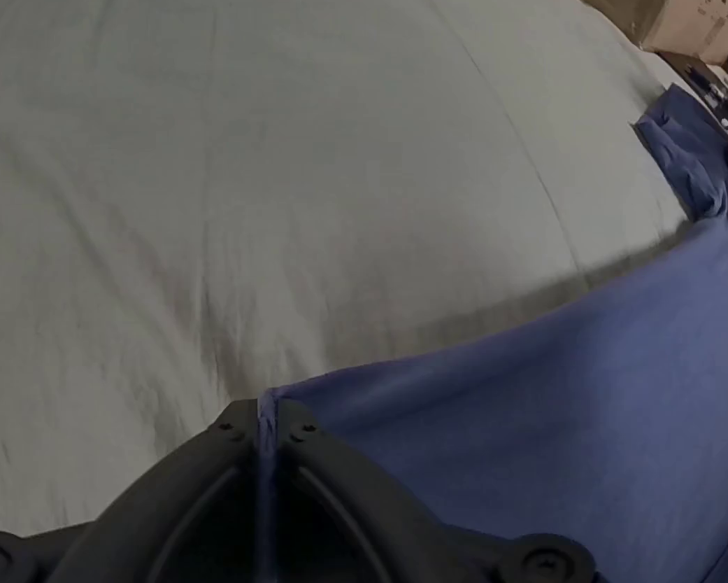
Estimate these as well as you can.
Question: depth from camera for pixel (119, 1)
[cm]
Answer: 26.2cm

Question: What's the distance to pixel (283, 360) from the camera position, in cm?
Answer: 17.4cm

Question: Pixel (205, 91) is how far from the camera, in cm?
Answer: 22.8cm

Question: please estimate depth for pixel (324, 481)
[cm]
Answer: 7.6cm

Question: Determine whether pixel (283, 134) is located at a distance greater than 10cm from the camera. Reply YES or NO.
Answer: YES

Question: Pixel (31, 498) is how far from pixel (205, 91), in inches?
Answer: 10.4in

